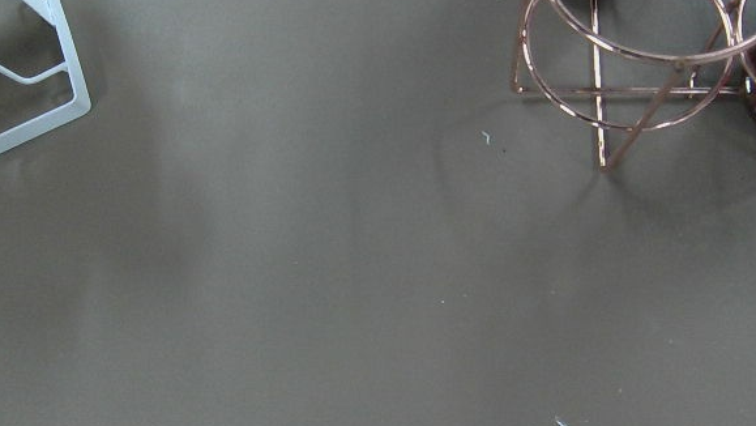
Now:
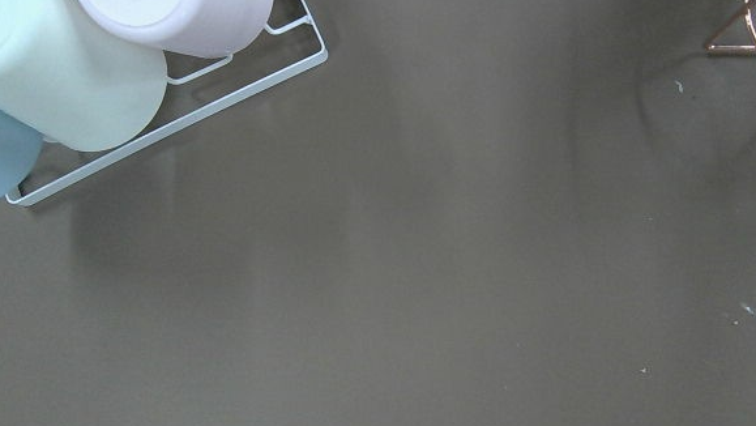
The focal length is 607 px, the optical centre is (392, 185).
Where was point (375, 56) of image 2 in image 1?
[142, 106]
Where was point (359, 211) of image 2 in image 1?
[99, 287]
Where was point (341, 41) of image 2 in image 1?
[108, 88]
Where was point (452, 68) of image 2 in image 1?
[225, 119]
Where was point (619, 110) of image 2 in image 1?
[413, 166]
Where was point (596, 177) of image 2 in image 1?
[380, 248]
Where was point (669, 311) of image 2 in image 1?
out of view
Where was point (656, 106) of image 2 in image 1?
[457, 161]
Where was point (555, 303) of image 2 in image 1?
[317, 411]
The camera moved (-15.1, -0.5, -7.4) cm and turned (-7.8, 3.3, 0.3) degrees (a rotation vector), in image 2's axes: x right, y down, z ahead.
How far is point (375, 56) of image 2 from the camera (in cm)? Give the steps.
Match in image 1: (142, 106)
Lens distortion: small
Without the rotation = (142, 106) rotated by (7.8, -3.3, -0.3) degrees = (92, 18)
Disparity in x = 92 − 375 = -283 px
Pixels from centre = 92 − 392 = -300 px
Depth = (focal length × move right − pixels from centre × move ahead) ÷ disparity = (607 × (-15.1) − (-300) × (-7.4)) ÷ (-283) = (-9165.7 − 2220) ÷ (-283) = -11385.7 ÷ (-283) = 40.2 cm
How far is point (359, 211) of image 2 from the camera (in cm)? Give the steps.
Match in image 1: (99, 287)
Lens distortion: small
Without the rotation = (99, 287) rotated by (7.8, -3.3, -0.3) degrees = (59, 207)
Disparity in x = 59 − 359 = -300 px
Pixels from centre = 59 − 392 = -333 px
Depth = (focal length × move right − pixels from centre × move ahead) ÷ disparity = (607 × (-15.1) − (-333) × (-7.4)) ÷ (-300) = (-9165.7 − 2464.2) ÷ (-300) = -11629.9 ÷ (-300) = 38.8 cm
